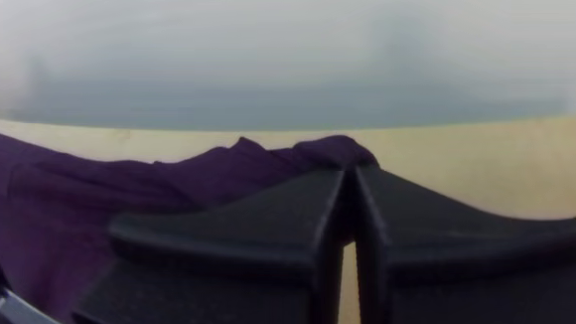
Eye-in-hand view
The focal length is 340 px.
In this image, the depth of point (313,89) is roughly 47.3 centimetres.
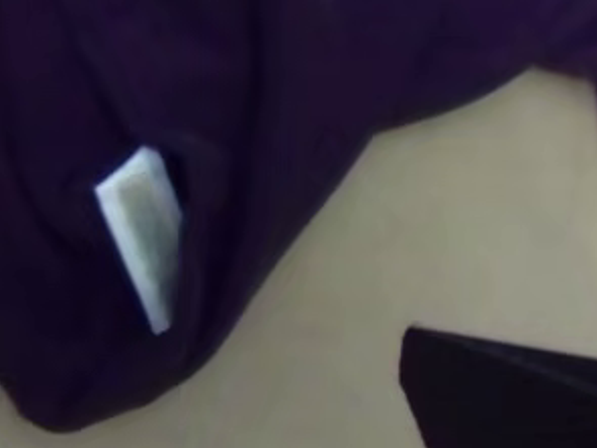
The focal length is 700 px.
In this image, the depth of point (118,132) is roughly 17.3 centimetres.
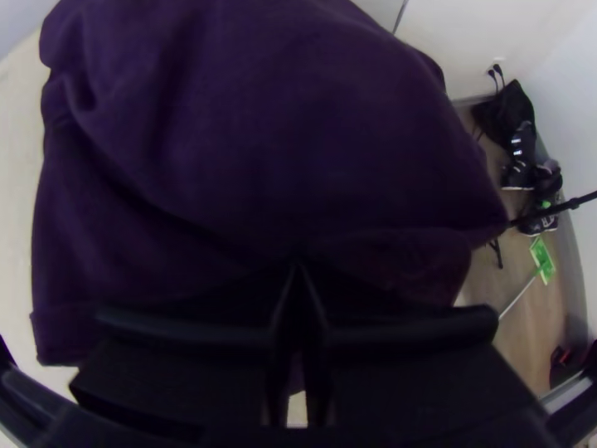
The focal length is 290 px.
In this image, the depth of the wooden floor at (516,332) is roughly 94.8 centimetres.
